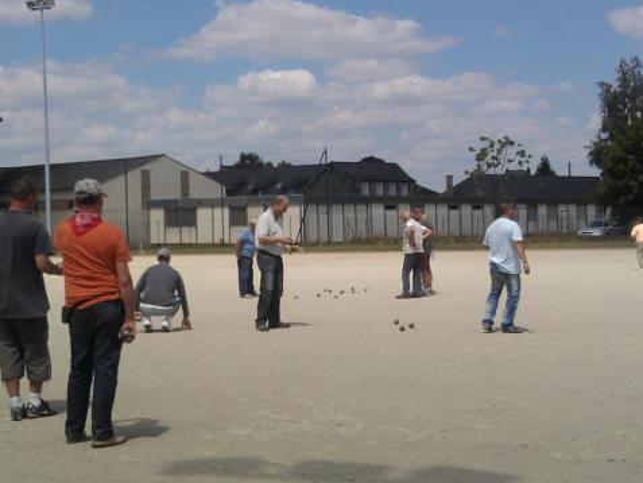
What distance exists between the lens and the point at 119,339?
739 centimetres

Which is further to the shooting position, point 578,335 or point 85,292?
point 578,335

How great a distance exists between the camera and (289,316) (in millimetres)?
16730

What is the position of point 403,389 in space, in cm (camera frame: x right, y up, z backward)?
(74, -133, -936)

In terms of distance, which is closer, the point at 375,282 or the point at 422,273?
the point at 422,273

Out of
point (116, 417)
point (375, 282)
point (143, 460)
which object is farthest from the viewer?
point (375, 282)

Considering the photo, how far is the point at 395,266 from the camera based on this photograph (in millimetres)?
36236

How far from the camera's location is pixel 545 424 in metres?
7.78

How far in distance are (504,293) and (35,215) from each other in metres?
13.6

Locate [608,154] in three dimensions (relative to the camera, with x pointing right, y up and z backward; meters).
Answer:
(19.95, 6.03, -73.12)

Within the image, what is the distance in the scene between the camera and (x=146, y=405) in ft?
29.0

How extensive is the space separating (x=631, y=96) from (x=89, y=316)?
257ft

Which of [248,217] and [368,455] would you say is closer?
[368,455]

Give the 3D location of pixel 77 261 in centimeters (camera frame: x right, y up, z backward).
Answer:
(-175, -14, -737)

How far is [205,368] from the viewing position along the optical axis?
10866mm

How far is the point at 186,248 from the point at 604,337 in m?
52.0

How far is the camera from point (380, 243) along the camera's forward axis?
211 ft

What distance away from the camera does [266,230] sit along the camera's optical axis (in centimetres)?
1426

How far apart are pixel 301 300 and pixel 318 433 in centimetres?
1283

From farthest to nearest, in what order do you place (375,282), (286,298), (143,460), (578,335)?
(375,282) → (286,298) → (578,335) → (143,460)

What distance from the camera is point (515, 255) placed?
1349 centimetres

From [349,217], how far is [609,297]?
1983 inches

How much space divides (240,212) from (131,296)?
61.9m
